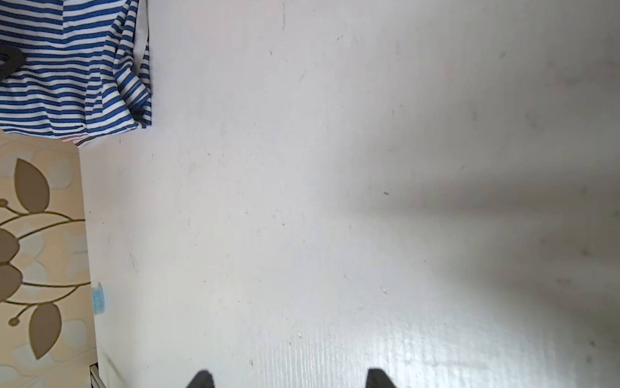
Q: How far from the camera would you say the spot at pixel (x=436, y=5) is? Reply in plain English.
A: I'd say 12.5 cm.
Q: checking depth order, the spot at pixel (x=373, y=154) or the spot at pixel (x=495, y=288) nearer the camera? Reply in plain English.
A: It looks like the spot at pixel (x=495, y=288) is nearer.
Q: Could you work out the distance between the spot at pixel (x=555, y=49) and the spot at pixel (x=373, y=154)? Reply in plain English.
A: Roughly 6.7 cm.
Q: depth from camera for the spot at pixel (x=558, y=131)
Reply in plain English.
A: 10.2 cm from the camera.
